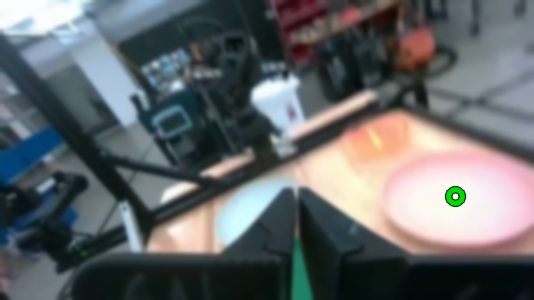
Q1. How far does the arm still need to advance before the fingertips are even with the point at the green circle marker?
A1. Roughly 26.1 cm

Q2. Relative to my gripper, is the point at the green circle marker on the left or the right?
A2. Right

